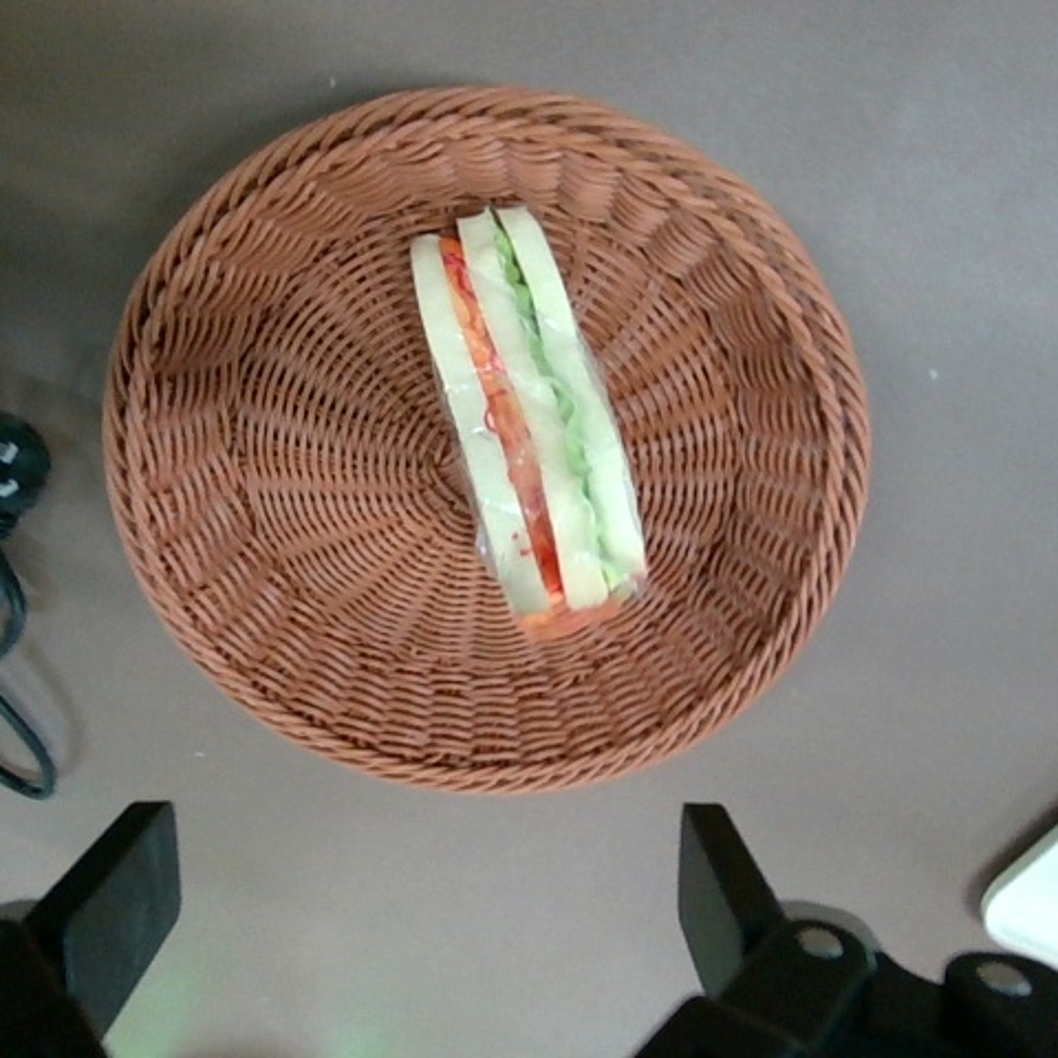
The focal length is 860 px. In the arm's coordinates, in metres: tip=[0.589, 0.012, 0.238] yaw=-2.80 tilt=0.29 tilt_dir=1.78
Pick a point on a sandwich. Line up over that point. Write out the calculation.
Sandwich: pixel (525, 397)
Spot straight below the gripper: (474, 533)
Offset right in the picture ≈ 0.016 m
Offset up in the picture ≈ 0.039 m
Picture right, in the arm's axes = (cos(yaw), sin(yaw)) = (cos(-2.80), sin(-2.80)) = (-0.942, -0.335)
Picture up, in the arm's axes = (-sin(yaw), cos(yaw)) = (0.335, -0.942)
Move = offset right * picture right + offset up * picture up = 0.016 * (-0.942, -0.335) + 0.039 * (0.335, -0.942) = (-0.002, -0.042) m
Target = tip + move = (0.589, 0.012) + (-0.002, -0.042) = (0.587, -0.030) m
Distance to move = sqrt((-0.002)^2 + (-0.042)^2) = 0.042 m
Lined up already (within 0.02 m)? 0.042 >= 0.02, so no
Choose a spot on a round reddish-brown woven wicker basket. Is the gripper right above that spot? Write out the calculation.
Round reddish-brown woven wicker basket: pixel (285, 483)
Spot straight below the gripper: (474, 533)
Offset right in the picture ≈ -0.089 m
Offset up in the picture ≈ -0.020 m, after correcting for the viewing angle (in raw pixels, the point is above the landing spot)
Picture right, in the arm's axes = (cos(yaw), sin(yaw)) = (cos(-2.80), sin(-2.80)) = (-0.942, -0.335)
Picture up, in the arm's axes = (-sin(yaw), cos(yaw)) = (0.335, -0.942)
Move = offset right * picture right + offset up * picture up = -0.089 * (-0.942, -0.335) + (-0.020) * (0.335, -0.942) = (0.077, 0.049) m
Target = tip + move = (0.589, 0.012) + (0.077, 0.049) = (0.666, 0.061) m
Distance to move = sqrt(0.077^2 + 0.049^2) = 0.091 m
Lined up (within 0.02 m)? 0.091 >= 0.02, so no
